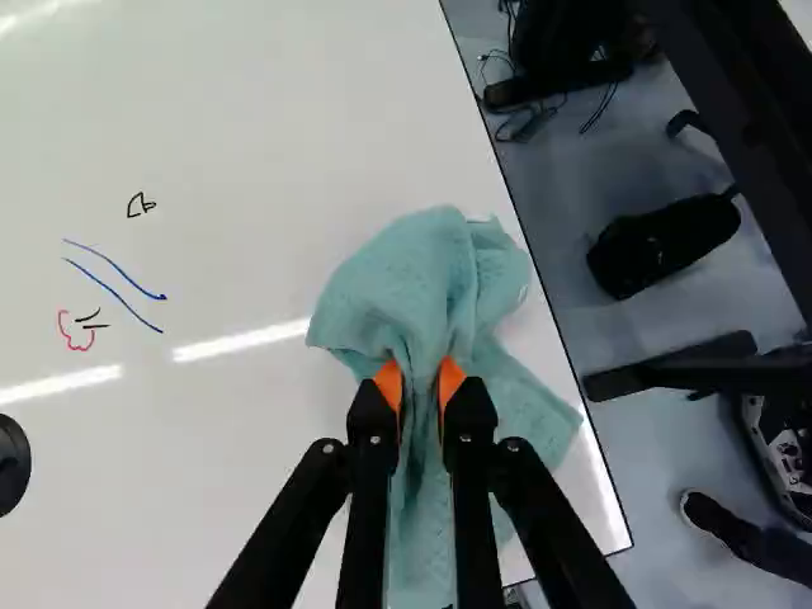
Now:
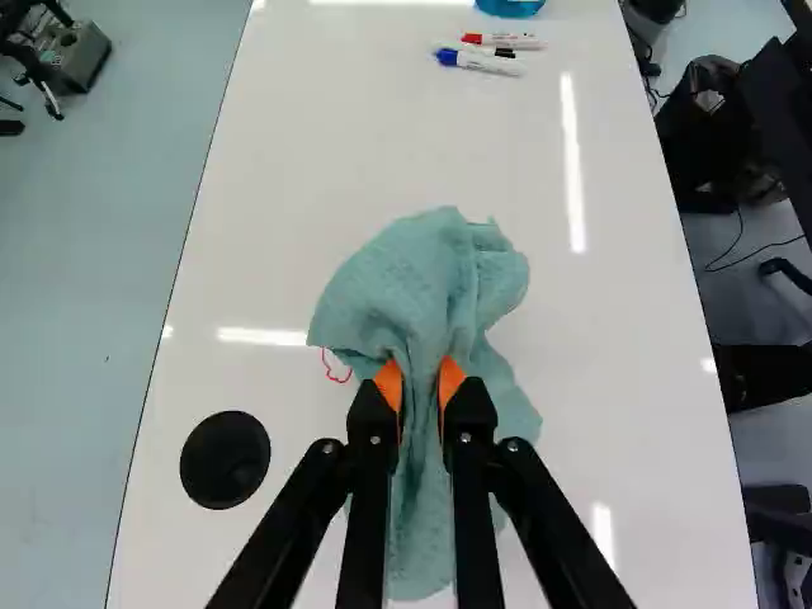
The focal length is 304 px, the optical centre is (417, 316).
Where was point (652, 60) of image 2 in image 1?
out of view
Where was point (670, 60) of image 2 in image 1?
out of view
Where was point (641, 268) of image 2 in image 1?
[417, 118]
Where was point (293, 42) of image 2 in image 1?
out of view
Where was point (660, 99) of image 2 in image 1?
out of view
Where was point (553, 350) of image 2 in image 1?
[326, 242]
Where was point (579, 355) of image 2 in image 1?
[356, 239]
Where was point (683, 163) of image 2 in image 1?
[563, 31]
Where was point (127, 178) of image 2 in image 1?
out of view
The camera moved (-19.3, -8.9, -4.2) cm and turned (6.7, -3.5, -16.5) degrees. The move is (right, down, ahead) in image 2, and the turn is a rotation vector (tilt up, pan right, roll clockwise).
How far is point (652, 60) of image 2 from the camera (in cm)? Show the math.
Same point in image 1: out of view, so can't triangulate
Estimated depth ~ 150.3 cm
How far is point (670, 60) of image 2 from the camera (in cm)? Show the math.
Same point in image 1: out of view, so can't triangulate
Estimated depth ~ 151.7 cm
